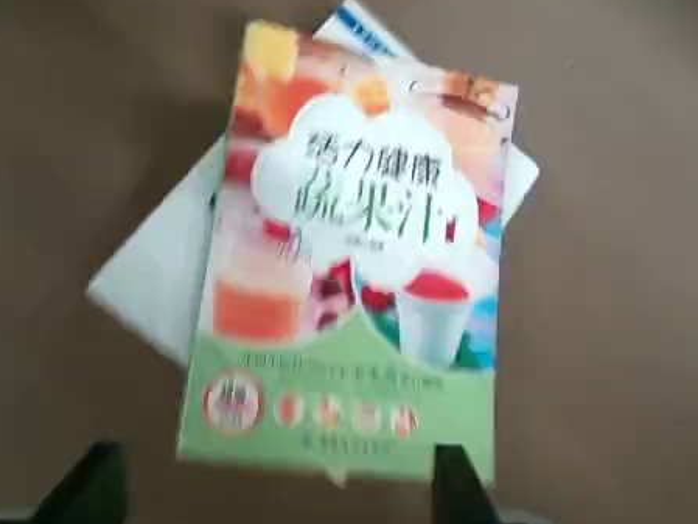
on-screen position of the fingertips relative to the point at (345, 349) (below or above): below
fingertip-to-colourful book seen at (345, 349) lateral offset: 2.2 cm right
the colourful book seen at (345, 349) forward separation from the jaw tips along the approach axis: 18.3 cm
